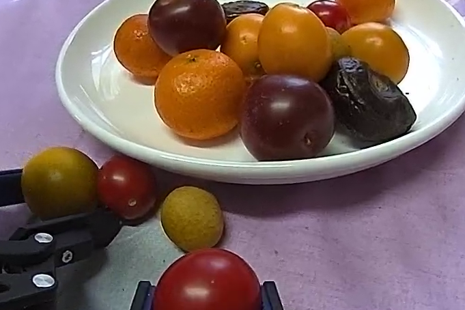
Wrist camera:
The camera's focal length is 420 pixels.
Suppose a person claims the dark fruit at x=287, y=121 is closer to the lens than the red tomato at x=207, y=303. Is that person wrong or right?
wrong
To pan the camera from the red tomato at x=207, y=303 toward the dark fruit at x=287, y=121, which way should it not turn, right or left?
left
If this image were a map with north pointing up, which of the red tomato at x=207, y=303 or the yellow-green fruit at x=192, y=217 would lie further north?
the yellow-green fruit
